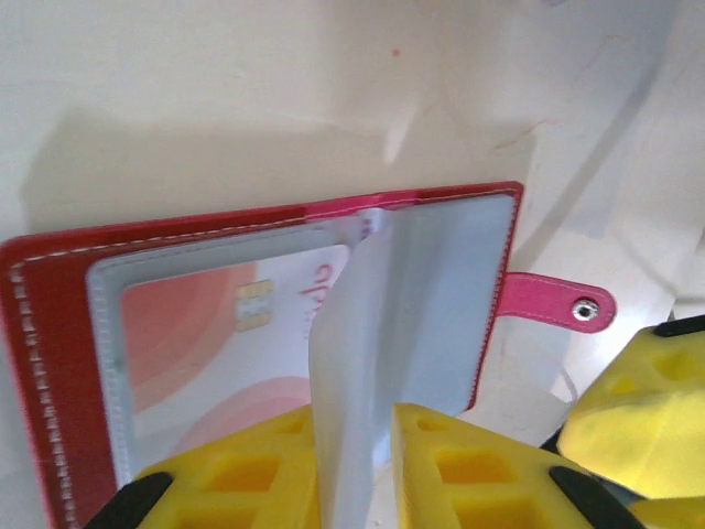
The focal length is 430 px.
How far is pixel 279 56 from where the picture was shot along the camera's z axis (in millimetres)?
88

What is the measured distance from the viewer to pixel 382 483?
0.585ft

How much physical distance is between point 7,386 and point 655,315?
553 millimetres

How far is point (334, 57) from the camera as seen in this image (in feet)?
0.317

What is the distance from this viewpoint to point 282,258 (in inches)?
3.81

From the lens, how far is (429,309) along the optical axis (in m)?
0.143

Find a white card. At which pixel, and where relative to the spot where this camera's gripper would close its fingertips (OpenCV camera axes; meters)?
[208, 331], offset (-0.032, -0.021, -0.003)

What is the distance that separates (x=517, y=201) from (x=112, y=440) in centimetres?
14.8

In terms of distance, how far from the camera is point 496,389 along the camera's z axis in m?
0.227

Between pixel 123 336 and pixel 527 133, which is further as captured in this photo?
pixel 527 133

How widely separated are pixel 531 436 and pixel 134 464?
286mm

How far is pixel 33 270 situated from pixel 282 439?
0.161 feet

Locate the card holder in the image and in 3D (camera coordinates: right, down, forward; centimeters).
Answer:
[45, 331], at (-5.1, 1.1, 7.1)

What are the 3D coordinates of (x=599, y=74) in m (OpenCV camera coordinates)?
(0.106, -0.082, 0.185)

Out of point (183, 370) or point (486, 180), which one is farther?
point (486, 180)

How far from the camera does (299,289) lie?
0.337 feet

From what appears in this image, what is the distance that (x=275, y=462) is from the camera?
2.74 inches

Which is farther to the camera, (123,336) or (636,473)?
(636,473)

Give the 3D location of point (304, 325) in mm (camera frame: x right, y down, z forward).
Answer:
(-12, 15, 108)
